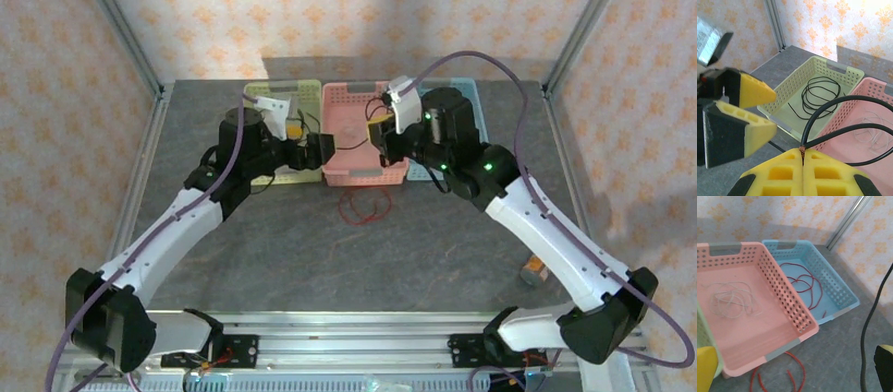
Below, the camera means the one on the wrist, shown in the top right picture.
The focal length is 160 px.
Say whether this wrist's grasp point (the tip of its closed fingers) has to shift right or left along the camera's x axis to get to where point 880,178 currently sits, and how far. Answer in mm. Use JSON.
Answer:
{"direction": "right", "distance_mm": 196}

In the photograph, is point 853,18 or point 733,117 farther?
point 853,18

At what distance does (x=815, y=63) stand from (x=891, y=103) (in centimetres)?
29.8

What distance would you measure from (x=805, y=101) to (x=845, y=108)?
157mm

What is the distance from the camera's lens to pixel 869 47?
20.87 inches

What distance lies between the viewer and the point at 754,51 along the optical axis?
790 millimetres

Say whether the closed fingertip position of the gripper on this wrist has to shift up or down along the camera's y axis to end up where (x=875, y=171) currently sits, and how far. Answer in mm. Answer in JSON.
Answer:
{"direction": "down", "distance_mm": 144}

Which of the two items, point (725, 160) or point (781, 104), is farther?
point (781, 104)

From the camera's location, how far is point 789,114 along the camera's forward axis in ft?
1.765

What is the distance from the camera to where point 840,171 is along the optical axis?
0.066m

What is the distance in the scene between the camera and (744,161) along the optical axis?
18.33 inches

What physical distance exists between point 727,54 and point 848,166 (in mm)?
741

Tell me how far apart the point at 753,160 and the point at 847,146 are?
26.4cm

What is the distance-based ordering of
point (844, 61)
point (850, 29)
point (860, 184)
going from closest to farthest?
point (860, 184), point (850, 29), point (844, 61)

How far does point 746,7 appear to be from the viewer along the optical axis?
2.196 ft

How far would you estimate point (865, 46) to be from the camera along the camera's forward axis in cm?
53.7

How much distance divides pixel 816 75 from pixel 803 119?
0.675ft

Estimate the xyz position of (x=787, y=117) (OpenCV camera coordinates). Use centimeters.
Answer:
(-2.3, 6.5, 53.1)

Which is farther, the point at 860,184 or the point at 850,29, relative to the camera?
the point at 850,29

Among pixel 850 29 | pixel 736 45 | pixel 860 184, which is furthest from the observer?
pixel 736 45

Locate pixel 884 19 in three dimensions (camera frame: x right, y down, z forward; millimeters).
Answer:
(258, -226, 441)

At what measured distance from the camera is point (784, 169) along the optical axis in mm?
72

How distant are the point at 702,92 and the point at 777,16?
0.688m

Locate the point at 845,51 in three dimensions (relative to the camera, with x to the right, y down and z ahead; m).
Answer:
(0.197, -0.184, 0.614)

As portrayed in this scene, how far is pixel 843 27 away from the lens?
551 millimetres

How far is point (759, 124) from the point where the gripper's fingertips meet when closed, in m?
0.070

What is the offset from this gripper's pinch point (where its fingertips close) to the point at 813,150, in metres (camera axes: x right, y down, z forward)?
(0.004, -0.006, -0.006)
